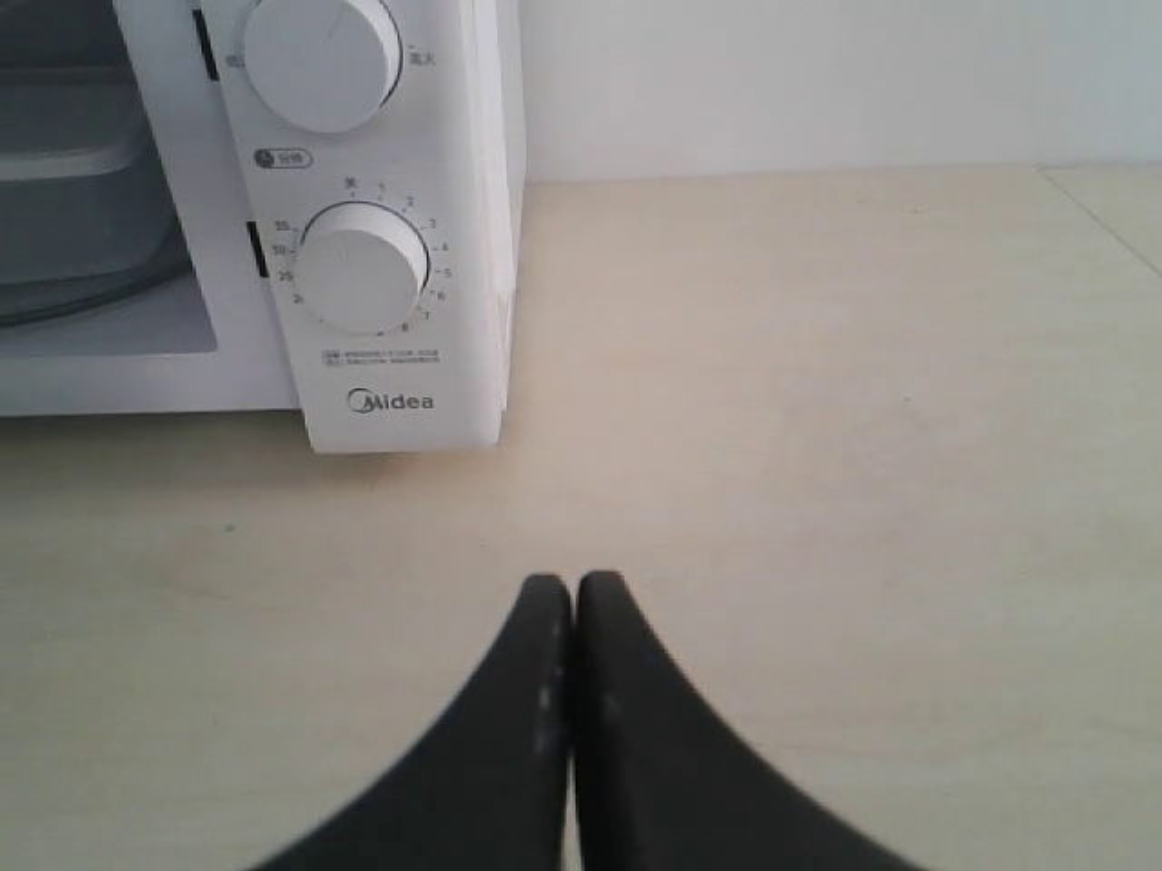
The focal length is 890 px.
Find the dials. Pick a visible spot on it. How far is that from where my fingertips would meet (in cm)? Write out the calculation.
Where the fingertips would meet: pixel (574, 635), depth: about 12.0 cm
Dials: pixel (360, 264), depth: about 31.3 cm
Ahead = object depth - fingertip depth = 31.3 - 12.0 = 19.3 cm
Right of the fingertips: about -7.6 cm
Down from the fingertips: about -7.9 cm
Total distance = sqrt(ahead^2 + right^2 + down^2) = sqrt(19.3^2 + (-7.6)^2 + (-7.9)^2) = 22.2 cm
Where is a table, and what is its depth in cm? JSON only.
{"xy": [817, 363], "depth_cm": 46.8}
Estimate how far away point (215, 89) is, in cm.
32.1
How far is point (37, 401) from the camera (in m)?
0.413
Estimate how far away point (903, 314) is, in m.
0.505
